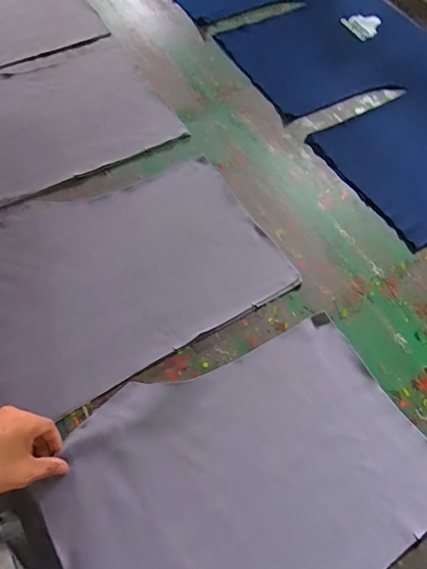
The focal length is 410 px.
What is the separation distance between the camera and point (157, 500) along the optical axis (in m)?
0.54

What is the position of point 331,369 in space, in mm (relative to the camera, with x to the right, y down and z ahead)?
(174, 125, 606)

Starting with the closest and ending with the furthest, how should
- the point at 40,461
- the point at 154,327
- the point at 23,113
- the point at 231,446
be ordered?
the point at 40,461 → the point at 231,446 → the point at 154,327 → the point at 23,113

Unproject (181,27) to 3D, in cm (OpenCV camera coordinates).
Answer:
(-7.6, -60.3, 93.9)

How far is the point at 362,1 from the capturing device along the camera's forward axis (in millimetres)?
1016

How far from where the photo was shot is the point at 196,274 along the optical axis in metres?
0.67

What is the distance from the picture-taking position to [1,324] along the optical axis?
0.60 metres

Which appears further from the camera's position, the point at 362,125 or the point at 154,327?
the point at 362,125

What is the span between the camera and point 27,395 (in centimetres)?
56.6

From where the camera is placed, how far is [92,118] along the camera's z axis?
0.79 metres

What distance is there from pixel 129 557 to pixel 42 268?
422 millimetres

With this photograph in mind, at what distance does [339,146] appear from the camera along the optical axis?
79.7 cm

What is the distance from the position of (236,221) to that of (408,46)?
64.9cm

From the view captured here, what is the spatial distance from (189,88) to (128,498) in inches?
30.17

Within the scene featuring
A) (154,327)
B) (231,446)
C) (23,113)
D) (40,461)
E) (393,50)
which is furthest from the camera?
(393,50)

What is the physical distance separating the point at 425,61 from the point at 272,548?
1013 mm

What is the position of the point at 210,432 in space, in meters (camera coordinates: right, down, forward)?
(-0.004, 0.204, 0.568)

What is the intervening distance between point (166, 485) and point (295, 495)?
0.17 meters

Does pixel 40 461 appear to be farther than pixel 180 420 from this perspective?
No

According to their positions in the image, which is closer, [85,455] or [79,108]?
[85,455]

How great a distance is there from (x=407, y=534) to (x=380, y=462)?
0.281 ft

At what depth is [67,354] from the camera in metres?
0.60

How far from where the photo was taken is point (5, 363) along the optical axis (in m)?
0.58
